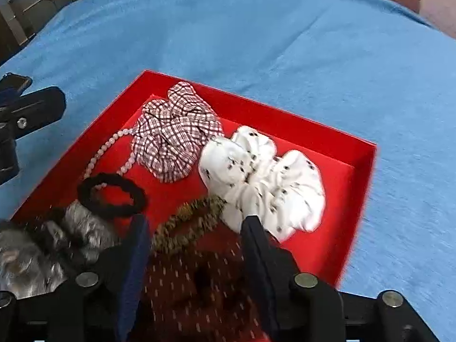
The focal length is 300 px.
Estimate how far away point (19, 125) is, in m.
0.115
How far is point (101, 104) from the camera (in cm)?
32.8
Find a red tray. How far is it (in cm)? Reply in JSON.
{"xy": [354, 180], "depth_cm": 22.0}
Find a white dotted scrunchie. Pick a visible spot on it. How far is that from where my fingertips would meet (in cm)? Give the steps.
Where the fingertips would meet: at (196, 227), depth ~ 12.9 cm
White dotted scrunchie: at (262, 182), depth ~ 20.3 cm
Forward = object depth - fingertip depth = 20.3 - 12.9 = 7.4 cm
Right of the fingertips ~ 4.7 cm
Down from the fingertips ~ -1.0 cm
Distance = sqrt(forward**2 + right**2 + down**2) = sqrt(7.4**2 + 4.7**2 + (-1.0)**2) = 8.8 cm
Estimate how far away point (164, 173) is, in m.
0.234
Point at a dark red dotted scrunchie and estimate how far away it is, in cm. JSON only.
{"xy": [199, 296], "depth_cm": 14.6}
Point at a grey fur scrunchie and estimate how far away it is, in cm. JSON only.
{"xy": [40, 248], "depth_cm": 16.9}
